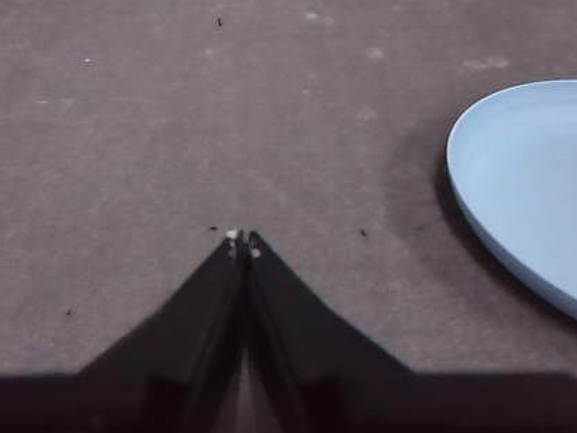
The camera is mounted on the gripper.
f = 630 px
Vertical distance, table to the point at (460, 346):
0 mm
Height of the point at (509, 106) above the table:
22 mm
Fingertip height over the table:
118 mm
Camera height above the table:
214 mm
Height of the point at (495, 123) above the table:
18 mm
